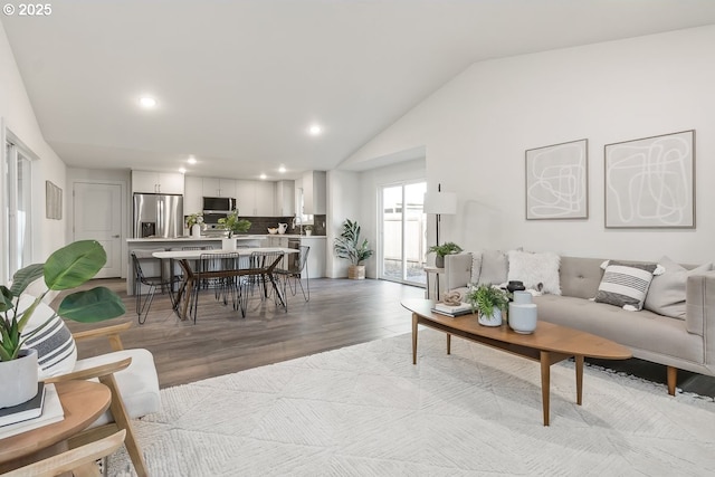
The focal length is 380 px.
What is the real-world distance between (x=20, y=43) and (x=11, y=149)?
1.08 metres

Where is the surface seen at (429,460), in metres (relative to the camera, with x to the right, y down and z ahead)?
(0.34, 1.05, 1.77)

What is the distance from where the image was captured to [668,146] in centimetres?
324

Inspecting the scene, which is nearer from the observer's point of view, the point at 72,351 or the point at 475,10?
the point at 72,351

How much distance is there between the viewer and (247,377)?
271 cm

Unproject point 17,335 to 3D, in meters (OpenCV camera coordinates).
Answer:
(-1.11, 0.32, 1.23)

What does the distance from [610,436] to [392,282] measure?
5.43 metres

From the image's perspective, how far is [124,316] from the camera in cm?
451

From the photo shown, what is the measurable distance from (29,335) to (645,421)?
296cm

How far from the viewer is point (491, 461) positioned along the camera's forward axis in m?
1.76

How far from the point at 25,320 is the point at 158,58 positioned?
144 inches

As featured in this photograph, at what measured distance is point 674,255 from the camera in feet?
10.6

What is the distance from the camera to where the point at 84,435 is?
1496 mm

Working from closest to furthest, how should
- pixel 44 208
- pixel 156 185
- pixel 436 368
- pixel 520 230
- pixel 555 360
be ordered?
1. pixel 555 360
2. pixel 436 368
3. pixel 520 230
4. pixel 44 208
5. pixel 156 185

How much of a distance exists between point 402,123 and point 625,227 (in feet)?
11.5

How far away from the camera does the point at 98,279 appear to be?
25.5 ft

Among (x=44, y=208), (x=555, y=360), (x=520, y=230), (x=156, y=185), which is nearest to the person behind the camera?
(x=555, y=360)

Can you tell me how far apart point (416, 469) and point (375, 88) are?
15.1 ft

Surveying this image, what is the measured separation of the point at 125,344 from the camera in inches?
136

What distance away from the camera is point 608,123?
3.62m

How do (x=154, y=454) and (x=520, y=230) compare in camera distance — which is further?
(x=520, y=230)

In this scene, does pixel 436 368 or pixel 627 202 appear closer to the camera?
pixel 436 368

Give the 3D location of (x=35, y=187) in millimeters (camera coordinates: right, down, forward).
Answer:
(-4237, -676, 4930)
